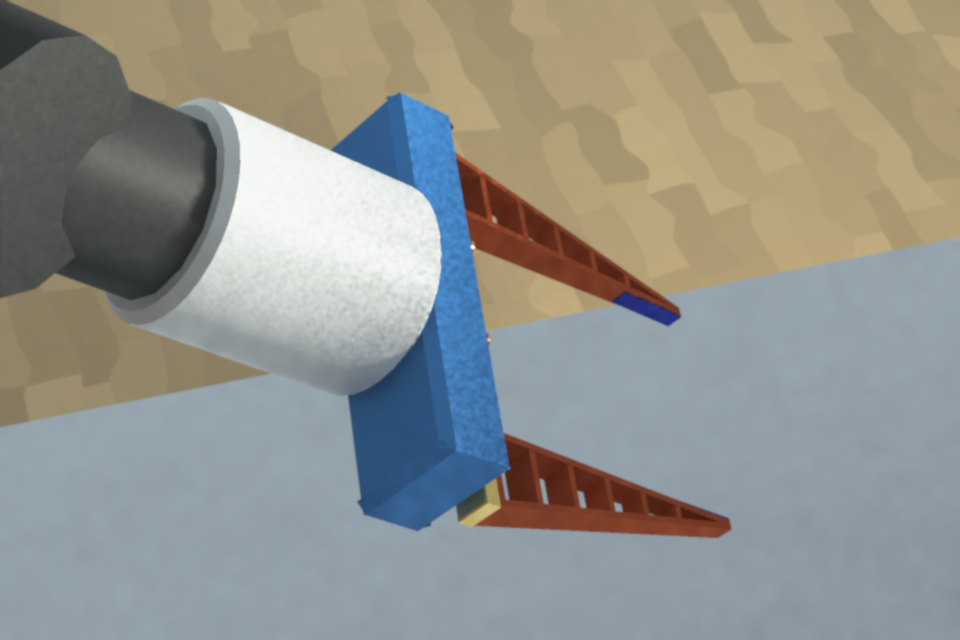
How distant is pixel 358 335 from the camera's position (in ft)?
1.90

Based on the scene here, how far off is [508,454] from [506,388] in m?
0.47

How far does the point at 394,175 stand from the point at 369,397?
0.07 m

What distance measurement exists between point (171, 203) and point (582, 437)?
1.807ft

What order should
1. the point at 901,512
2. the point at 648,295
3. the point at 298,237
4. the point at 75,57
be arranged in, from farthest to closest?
1. the point at 901,512
2. the point at 648,295
3. the point at 298,237
4. the point at 75,57

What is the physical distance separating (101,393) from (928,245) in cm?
128.7

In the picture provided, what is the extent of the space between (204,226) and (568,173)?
80.34 inches

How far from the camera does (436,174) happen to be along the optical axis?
0.63 metres

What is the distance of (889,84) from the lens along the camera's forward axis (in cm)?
272.2

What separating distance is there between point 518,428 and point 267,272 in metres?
0.53

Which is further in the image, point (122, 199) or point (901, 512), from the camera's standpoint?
point (901, 512)

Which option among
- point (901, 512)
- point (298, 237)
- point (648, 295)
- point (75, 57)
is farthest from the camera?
point (901, 512)

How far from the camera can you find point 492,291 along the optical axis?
2.41 m

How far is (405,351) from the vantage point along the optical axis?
0.59 metres

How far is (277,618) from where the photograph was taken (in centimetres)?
97.9

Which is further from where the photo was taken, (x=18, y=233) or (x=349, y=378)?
(x=349, y=378)

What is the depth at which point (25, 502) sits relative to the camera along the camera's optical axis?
1029 mm

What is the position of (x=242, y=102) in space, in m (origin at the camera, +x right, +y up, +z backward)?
(-0.302, 0.276, -2.668)

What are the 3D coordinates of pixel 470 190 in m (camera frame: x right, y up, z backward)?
(-0.003, 0.042, -0.677)

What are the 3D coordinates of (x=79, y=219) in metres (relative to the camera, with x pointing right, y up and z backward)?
(-0.101, 0.025, -0.529)

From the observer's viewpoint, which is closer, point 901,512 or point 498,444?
point 498,444

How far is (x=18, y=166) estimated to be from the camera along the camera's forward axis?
504 millimetres

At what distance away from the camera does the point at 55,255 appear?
0.53m
